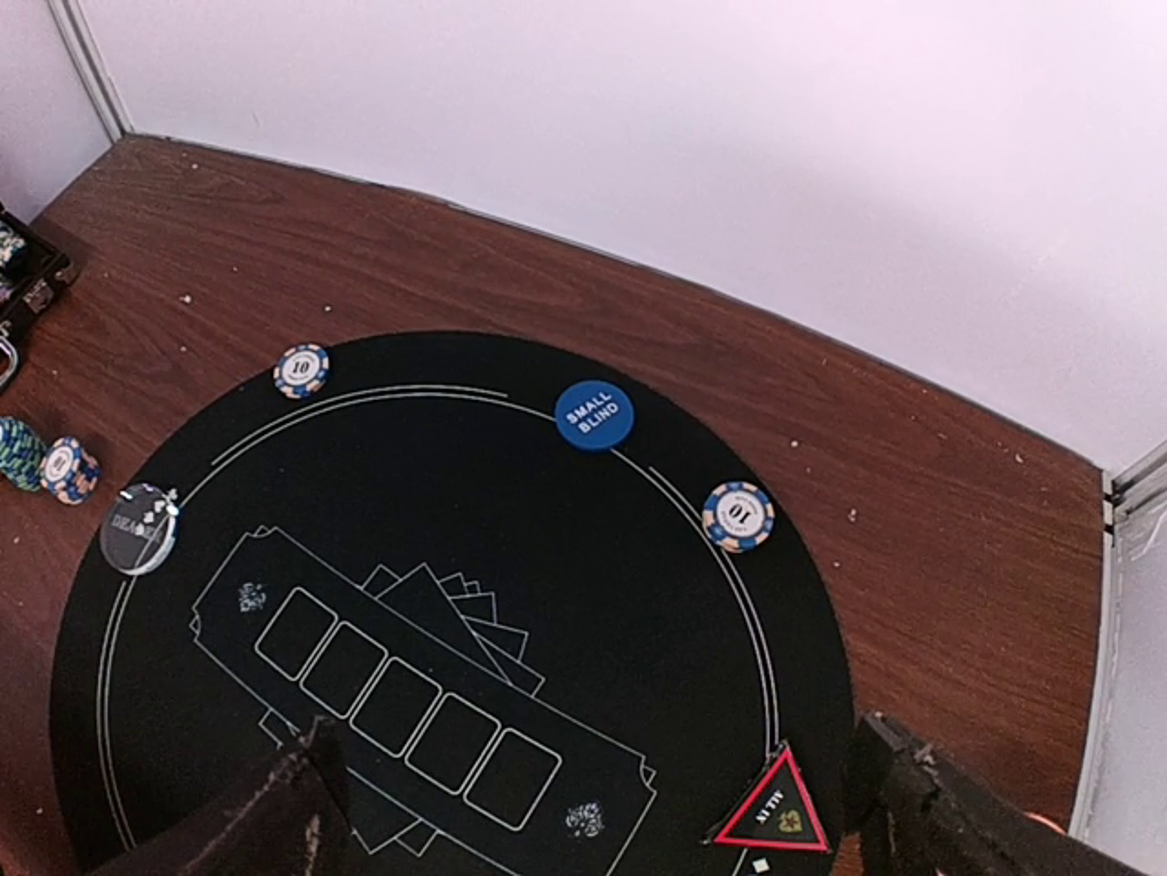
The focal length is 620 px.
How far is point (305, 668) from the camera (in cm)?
29.5
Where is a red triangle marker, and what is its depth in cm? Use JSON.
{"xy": [775, 816], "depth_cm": 25.8}
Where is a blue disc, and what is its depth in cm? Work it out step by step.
Pixel: (593, 411)
Edges: (568, 389), (620, 440)
Apparent size = sqrt((620 - 568)^2 + (440 - 389)^2) = 73 px
True size ≈ 4.7 cm
Depth = focal length * true size / apparent size = 620 * 4.7 / 73 = 39.9 cm
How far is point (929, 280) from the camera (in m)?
0.361
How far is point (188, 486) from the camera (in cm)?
34.3
